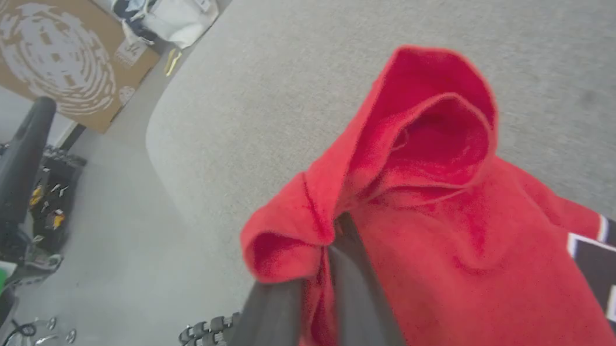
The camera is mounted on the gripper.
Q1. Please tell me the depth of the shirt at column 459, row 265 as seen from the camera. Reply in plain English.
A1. Looking through the camera, the shirt at column 459, row 265 is about 117 mm away.

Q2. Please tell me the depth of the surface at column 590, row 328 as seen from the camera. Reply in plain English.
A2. Looking through the camera, the surface at column 590, row 328 is about 106 mm away.

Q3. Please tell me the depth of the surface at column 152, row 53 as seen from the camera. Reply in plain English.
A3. Looking through the camera, the surface at column 152, row 53 is about 1704 mm away.

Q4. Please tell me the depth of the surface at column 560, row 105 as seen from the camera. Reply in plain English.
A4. Looking through the camera, the surface at column 560, row 105 is about 165 mm away.

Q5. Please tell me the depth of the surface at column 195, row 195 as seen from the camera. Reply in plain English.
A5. Looking through the camera, the surface at column 195, row 195 is about 335 mm away.

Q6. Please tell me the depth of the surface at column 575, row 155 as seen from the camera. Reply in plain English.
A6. Looking through the camera, the surface at column 575, row 155 is about 153 mm away.

